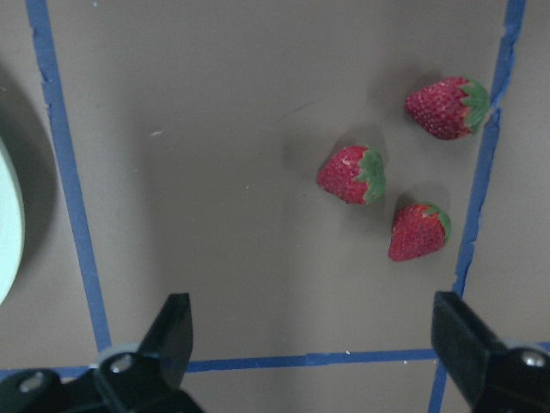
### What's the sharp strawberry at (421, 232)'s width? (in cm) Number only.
3.2

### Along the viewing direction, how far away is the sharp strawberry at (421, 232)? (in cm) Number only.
21.8

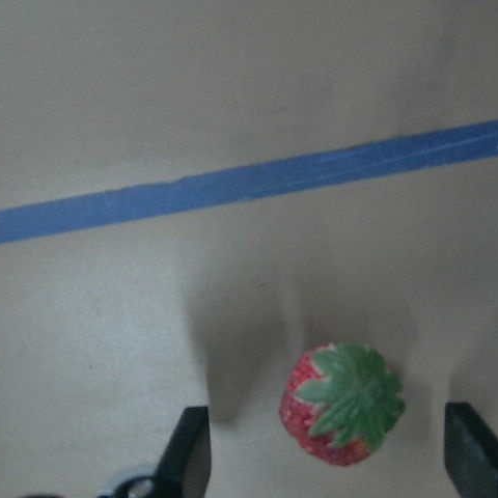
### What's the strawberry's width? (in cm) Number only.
2.9

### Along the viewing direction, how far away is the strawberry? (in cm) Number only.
12.2

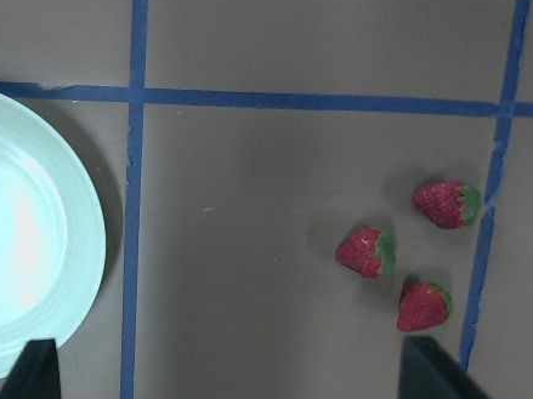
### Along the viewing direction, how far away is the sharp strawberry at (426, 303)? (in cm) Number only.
36.5

